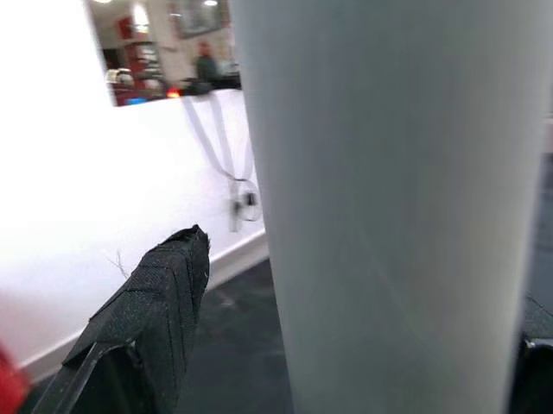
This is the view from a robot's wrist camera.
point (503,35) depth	1.2 inches
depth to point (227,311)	14.2 inches
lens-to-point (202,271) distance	3.6 inches
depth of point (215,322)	13.7 inches
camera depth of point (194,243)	3.5 inches
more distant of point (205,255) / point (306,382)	point (205,255)
